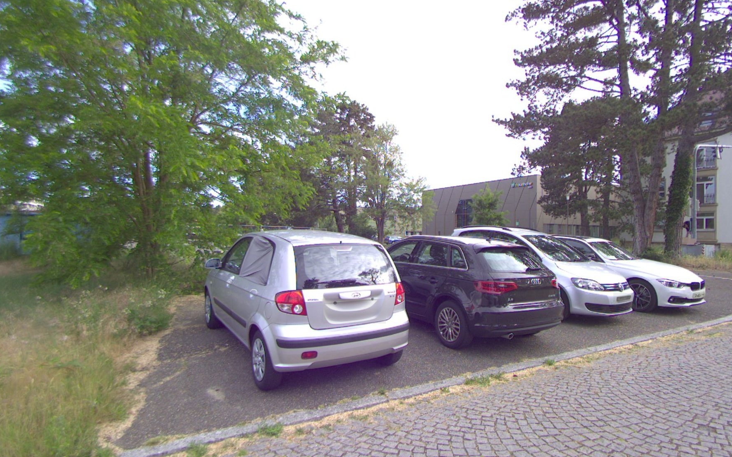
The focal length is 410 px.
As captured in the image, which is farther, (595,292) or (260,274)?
(595,292)

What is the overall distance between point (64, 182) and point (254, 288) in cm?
541

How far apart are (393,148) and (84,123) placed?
4202 centimetres

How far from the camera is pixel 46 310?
6419 mm

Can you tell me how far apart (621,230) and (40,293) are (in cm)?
5430

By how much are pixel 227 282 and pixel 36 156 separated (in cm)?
442

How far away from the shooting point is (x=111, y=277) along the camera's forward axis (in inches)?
352

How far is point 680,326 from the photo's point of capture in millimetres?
6953

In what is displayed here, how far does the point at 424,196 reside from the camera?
46.4m

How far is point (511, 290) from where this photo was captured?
5.15 m

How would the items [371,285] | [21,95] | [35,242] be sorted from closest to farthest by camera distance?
[371,285], [35,242], [21,95]

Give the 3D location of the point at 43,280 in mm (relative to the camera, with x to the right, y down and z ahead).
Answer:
(-6069, 949, 7879)

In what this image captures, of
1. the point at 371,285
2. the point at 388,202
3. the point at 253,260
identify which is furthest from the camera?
the point at 388,202

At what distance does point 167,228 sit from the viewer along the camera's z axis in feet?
22.0

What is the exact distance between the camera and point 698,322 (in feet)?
24.2

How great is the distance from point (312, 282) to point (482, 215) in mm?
47346

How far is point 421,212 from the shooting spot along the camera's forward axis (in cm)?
4598

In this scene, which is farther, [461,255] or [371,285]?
[461,255]

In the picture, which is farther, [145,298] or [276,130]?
[276,130]

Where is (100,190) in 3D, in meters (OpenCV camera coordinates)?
(-4.58, -0.63, 7.19)

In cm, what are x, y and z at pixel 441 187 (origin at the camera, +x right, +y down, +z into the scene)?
(1441, -741, 7655)

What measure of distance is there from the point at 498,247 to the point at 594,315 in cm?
356

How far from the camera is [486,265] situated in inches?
199
